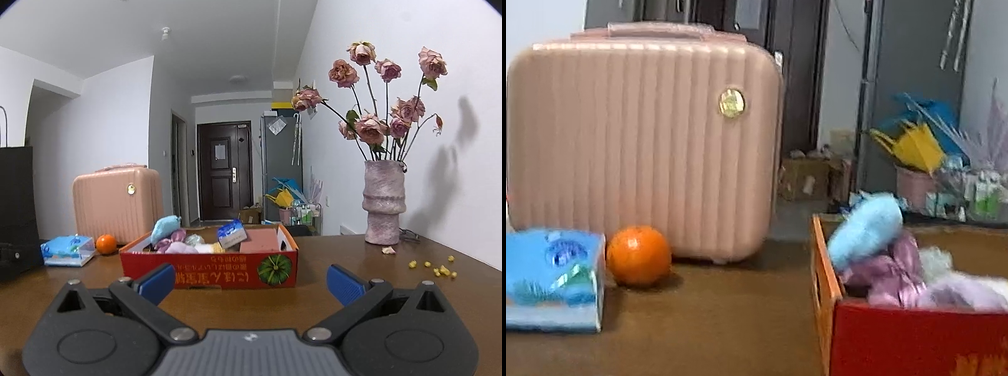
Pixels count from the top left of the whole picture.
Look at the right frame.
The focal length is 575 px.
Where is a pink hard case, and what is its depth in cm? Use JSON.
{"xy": [641, 137], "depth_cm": 57.2}
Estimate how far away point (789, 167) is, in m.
4.444
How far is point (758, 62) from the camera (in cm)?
55.7
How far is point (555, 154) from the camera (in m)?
0.571
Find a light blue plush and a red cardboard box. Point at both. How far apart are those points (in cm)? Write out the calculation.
Light blue plush: at (866, 226), depth ~ 48.3 cm
Red cardboard box: at (1003, 355), depth ~ 38.6 cm
Difference across the image ~ 13.0 cm
Depth difference = 48.3 - 38.6 = 9.7 cm
Straight-line distance = sqrt(difference across the image**2 + depth difference**2) = sqrt(13.0**2 + 9.7**2) = 16.2 cm
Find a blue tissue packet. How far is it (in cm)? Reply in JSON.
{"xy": [525, 277], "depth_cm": 41.5}
